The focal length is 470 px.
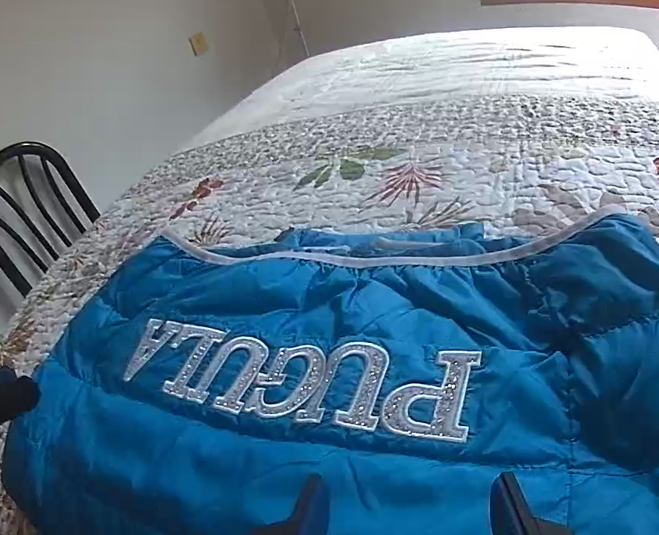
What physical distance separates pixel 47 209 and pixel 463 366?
135.6 cm

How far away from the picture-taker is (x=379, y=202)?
0.463 meters

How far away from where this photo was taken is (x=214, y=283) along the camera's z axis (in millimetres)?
316

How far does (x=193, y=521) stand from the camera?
0.562 feet

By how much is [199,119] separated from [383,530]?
72.89 inches

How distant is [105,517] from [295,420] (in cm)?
11.9

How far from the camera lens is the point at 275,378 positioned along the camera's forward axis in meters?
0.236

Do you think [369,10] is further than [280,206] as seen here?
Yes

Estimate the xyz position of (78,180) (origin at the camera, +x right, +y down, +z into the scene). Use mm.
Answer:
(-802, -312, 1316)

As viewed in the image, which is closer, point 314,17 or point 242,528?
point 242,528

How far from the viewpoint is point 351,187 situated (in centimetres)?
51.2

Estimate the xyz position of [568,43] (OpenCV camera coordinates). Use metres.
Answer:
(0.493, -0.532, 0.853)

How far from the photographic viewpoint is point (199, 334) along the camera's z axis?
0.934 ft

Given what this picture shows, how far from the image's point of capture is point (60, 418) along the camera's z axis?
0.892 ft

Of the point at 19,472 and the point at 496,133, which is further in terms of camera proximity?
the point at 496,133

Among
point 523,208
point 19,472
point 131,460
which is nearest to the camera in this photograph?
point 131,460

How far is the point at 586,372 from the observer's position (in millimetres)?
169

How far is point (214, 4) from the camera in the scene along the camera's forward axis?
1741 mm

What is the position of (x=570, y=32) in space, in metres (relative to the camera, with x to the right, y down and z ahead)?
(0.555, -0.627, 0.943)

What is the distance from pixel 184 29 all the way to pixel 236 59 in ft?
1.043

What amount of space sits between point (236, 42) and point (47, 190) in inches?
43.32

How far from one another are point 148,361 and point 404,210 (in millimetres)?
266

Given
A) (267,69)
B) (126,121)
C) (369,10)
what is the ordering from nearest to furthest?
(126,121)
(369,10)
(267,69)
